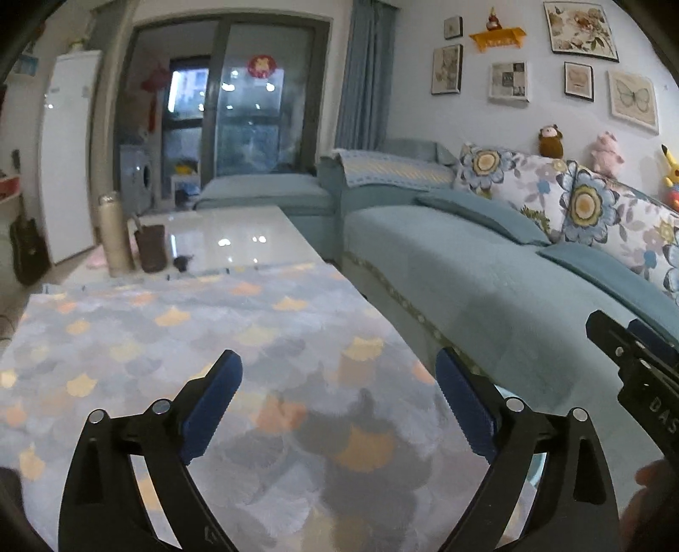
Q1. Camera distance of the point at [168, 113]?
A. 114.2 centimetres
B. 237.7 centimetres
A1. B

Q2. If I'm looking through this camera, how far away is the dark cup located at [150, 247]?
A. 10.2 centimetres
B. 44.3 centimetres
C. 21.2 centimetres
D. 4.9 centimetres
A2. B

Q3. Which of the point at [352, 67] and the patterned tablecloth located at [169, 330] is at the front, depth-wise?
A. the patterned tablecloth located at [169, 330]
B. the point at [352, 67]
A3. A

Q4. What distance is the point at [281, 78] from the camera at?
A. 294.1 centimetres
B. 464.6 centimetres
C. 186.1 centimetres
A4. C

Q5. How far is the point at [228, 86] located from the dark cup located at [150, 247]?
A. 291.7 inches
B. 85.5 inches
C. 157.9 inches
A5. B

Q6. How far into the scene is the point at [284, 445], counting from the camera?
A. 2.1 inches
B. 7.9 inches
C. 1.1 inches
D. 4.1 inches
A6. B

